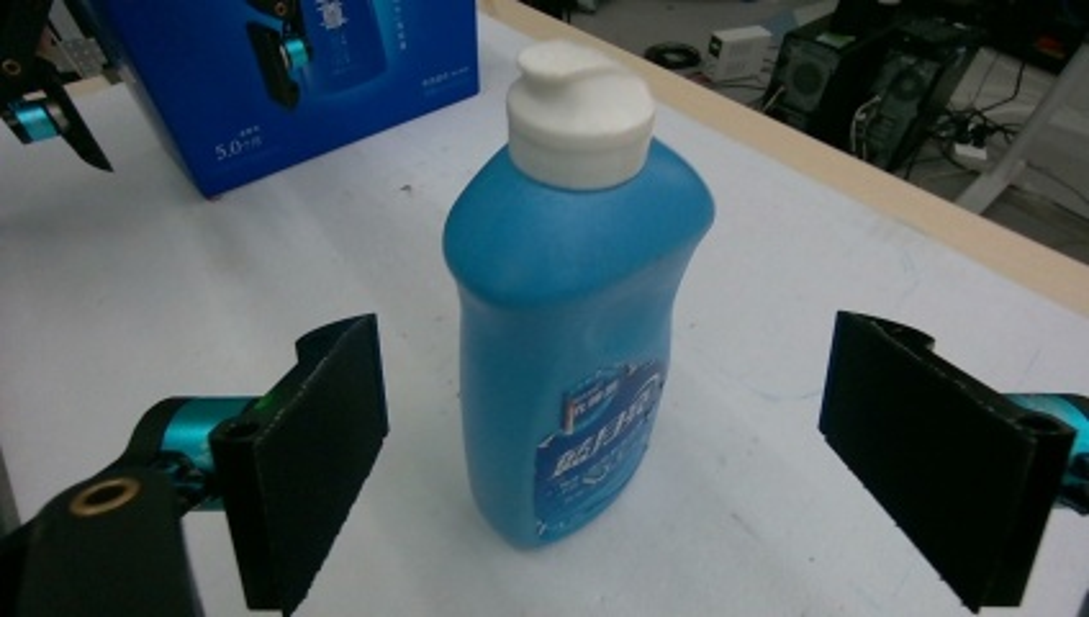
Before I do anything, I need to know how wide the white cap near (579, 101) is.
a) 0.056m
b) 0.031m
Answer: b
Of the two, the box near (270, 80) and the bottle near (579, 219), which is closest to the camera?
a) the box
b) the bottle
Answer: b
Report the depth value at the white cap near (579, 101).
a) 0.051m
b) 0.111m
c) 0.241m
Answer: b
